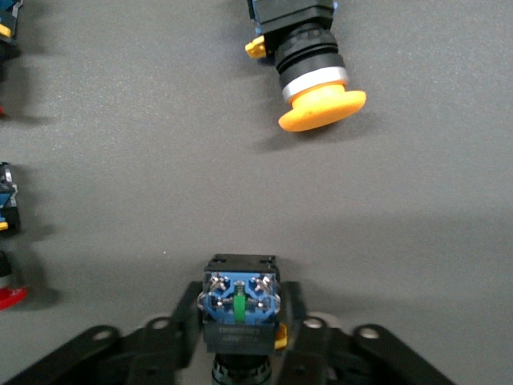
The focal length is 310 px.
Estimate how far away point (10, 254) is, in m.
0.171
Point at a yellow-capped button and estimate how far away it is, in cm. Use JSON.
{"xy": [323, 104], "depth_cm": 12.8}
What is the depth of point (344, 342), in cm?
11.1
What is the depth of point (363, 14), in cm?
14.9
